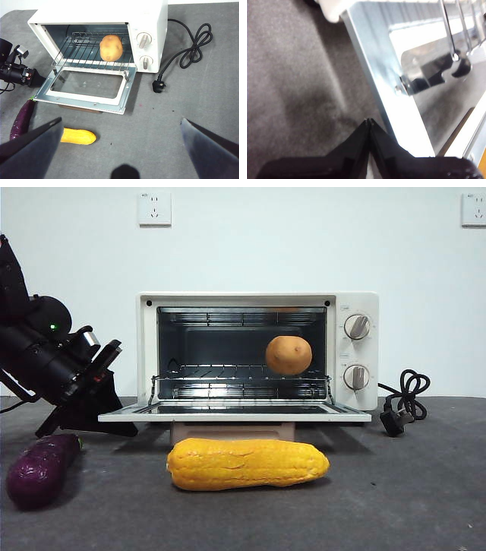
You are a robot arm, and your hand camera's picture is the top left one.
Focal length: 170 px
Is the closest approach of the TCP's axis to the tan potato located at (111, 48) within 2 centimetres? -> no
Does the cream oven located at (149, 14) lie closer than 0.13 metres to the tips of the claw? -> no
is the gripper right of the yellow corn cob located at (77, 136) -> yes
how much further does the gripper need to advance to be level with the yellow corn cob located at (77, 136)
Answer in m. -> 0.237 metres
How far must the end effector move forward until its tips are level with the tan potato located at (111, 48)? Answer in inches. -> 13.3 inches
